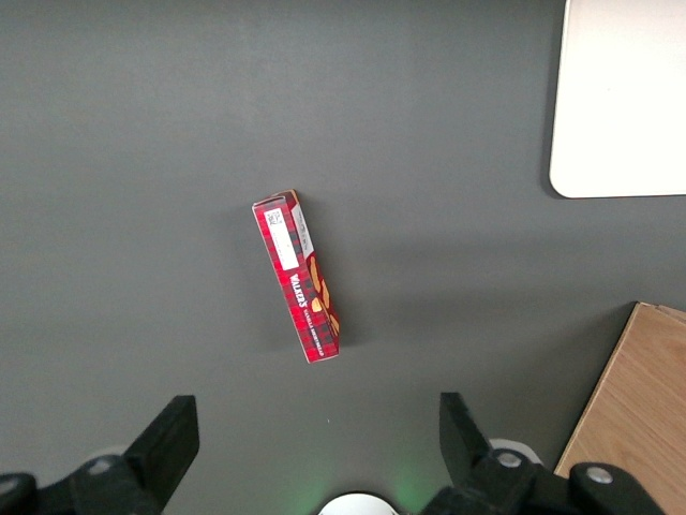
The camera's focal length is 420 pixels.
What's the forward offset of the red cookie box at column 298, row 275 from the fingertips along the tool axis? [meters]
0.349 m
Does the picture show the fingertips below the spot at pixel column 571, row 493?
Nope
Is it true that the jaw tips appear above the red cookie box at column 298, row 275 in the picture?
Nope
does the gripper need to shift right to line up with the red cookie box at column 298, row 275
Nope
